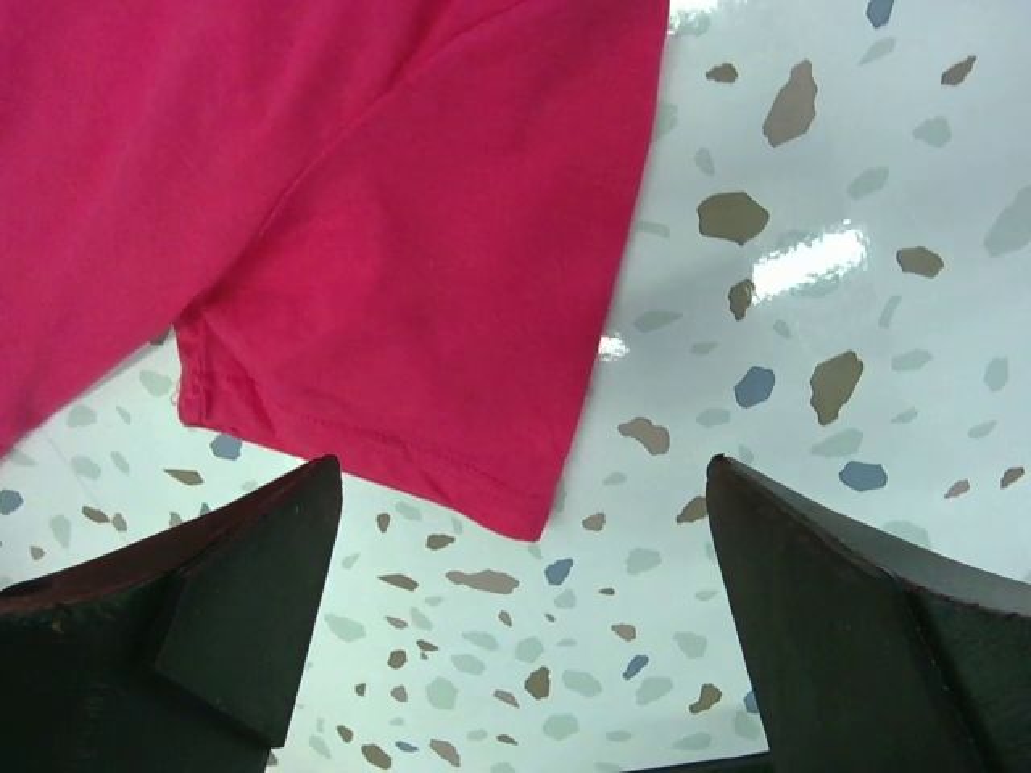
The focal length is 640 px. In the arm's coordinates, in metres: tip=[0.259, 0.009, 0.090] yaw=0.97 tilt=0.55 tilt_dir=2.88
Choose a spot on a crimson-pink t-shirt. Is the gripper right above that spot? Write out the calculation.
Crimson-pink t-shirt: at (371, 200)
Spot straight below the gripper: (570, 369)
Error right in the image ≈ -0.068 m
Error up in the image ≈ 0.057 m
Image right, in the arm's axes = (cos(yaw), sin(yaw)) = (cos(0.97), sin(0.97)) = (0.565, 0.825)
Image up, in the arm's axes = (-sin(yaw), cos(yaw)) = (-0.825, 0.565)
Move = error right * image right + error up * image up = -0.068 * (0.565, 0.825) + 0.057 * (-0.825, 0.565) = (-0.085, -0.024) m
Target = tip + move = (0.259, 0.009) + (-0.085, -0.024) = (0.174, -0.015) m
Distance to move = sqrt((-0.085)^2 + (-0.024)^2) = 0.088 m
Lined up (within 0.02 m)? 0.088 >= 0.02, so no
